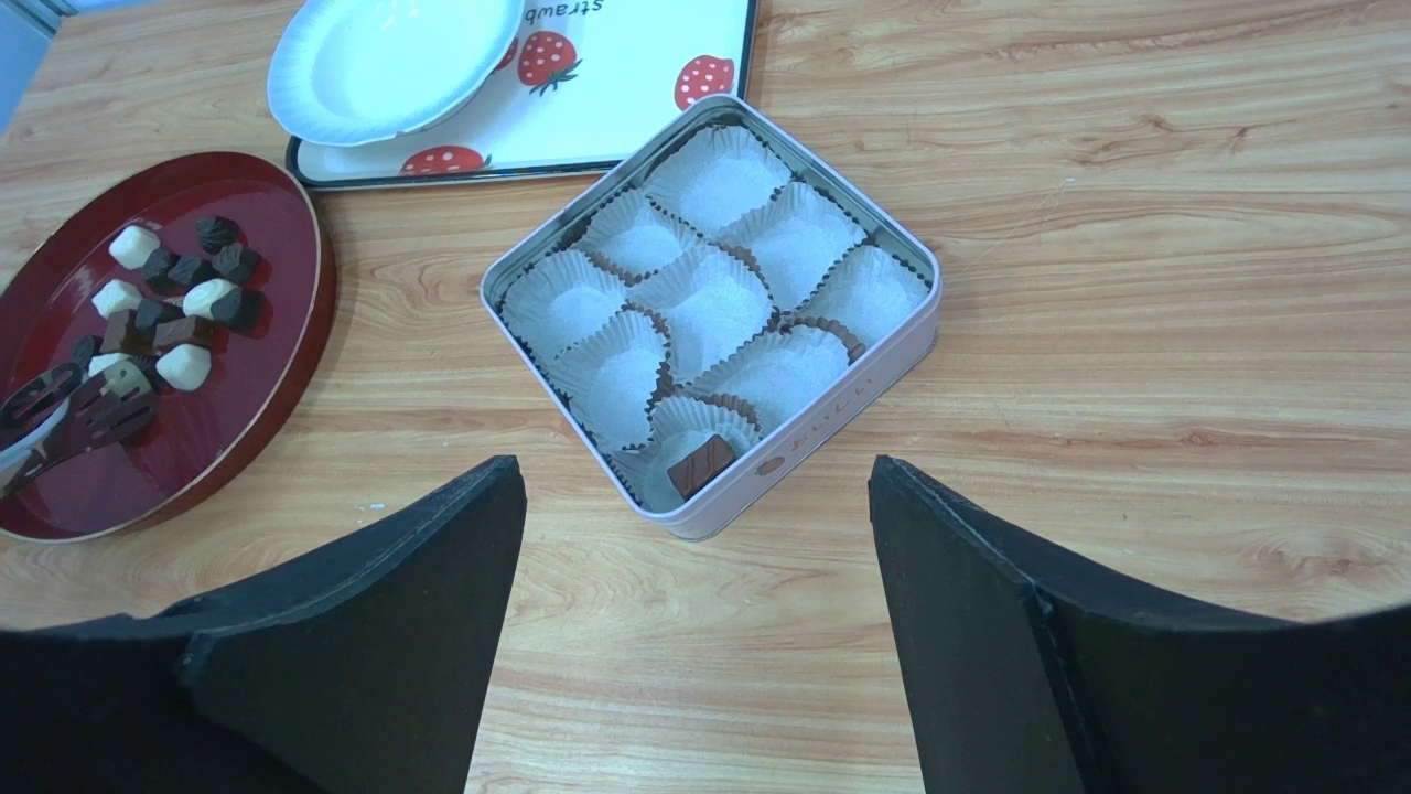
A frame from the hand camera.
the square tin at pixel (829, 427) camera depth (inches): 13.9
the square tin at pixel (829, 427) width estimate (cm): 18.9
